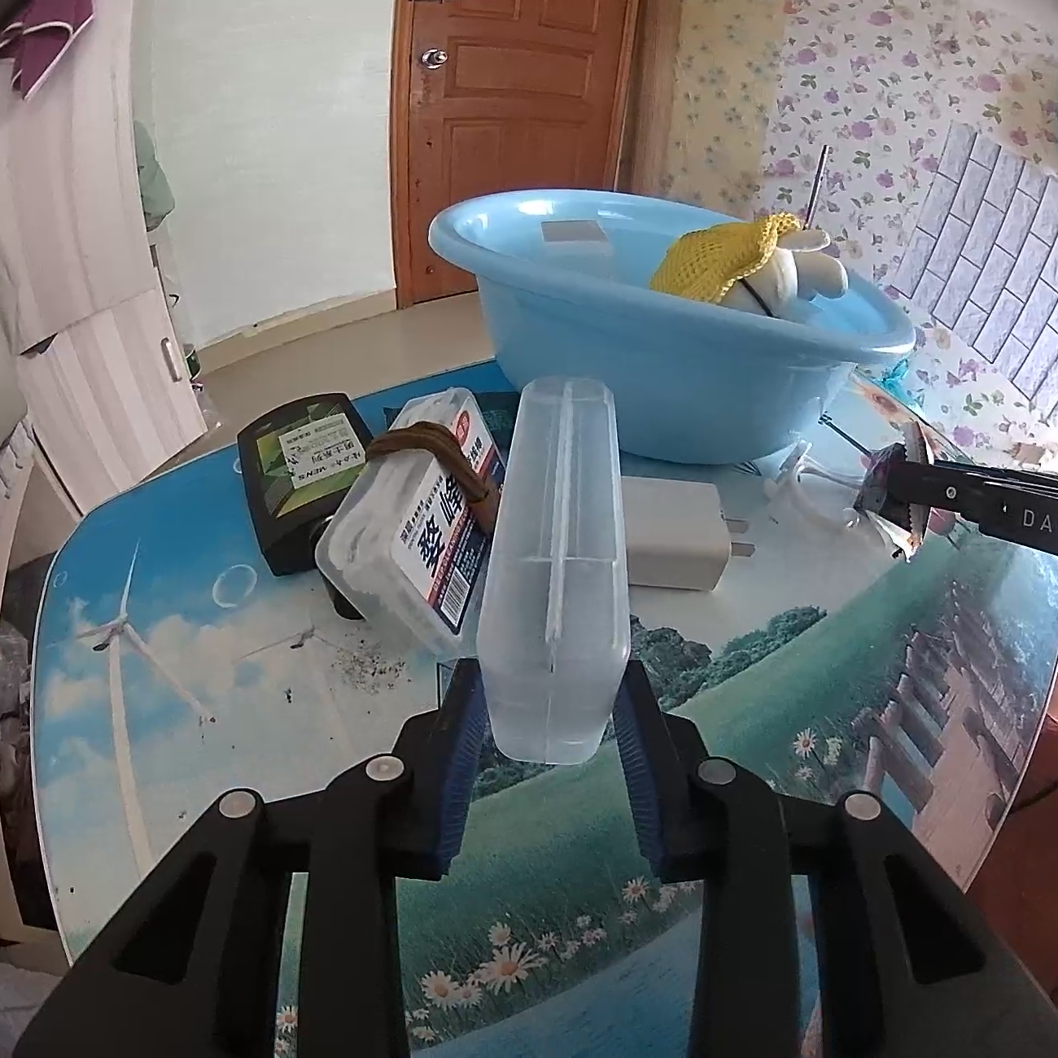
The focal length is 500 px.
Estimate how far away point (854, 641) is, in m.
0.169
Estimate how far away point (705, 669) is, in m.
0.159
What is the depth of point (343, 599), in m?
0.149
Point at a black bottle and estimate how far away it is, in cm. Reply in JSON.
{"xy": [304, 477], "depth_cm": 17.8}
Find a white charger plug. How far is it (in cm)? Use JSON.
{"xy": [675, 534], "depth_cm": 16.6}
